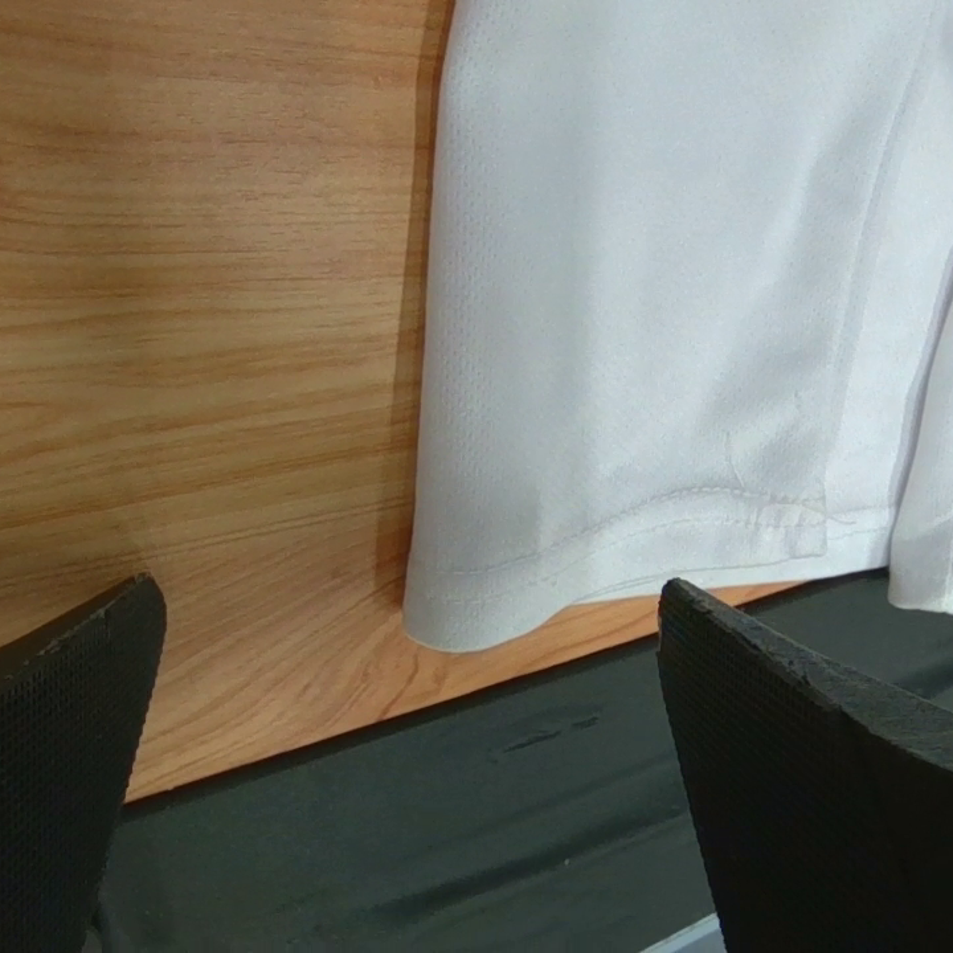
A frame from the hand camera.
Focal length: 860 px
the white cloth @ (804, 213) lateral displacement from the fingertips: 8.7 centimeters to the right
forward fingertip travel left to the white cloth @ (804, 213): 8.9 centimeters
